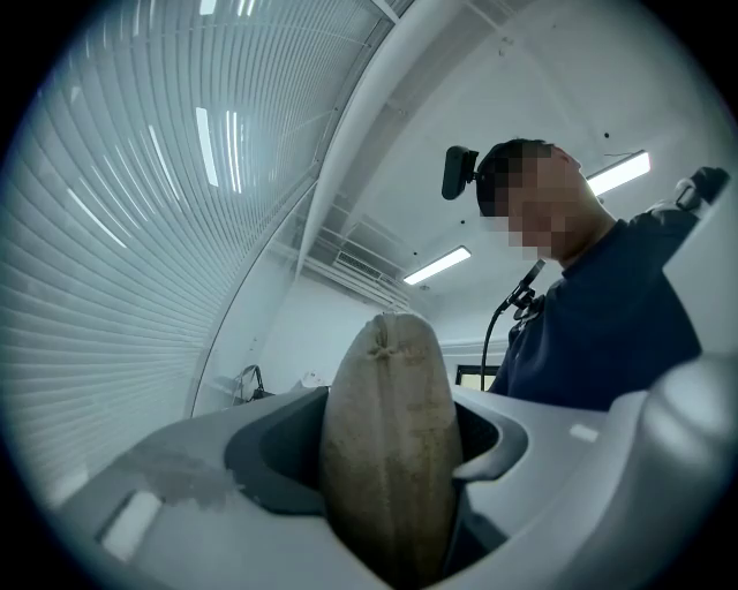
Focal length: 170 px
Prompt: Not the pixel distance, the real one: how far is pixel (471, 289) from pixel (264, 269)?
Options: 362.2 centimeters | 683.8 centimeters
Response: 362.2 centimeters

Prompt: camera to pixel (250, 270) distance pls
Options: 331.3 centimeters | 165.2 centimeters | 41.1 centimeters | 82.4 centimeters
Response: 82.4 centimeters

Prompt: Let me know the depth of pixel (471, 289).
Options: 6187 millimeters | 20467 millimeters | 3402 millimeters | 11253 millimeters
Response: 3402 millimeters

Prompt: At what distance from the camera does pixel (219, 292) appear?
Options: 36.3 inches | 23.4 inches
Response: 23.4 inches

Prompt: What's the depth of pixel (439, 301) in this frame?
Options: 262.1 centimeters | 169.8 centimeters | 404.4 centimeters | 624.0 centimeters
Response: 404.4 centimeters

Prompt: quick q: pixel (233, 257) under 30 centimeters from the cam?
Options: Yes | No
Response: No

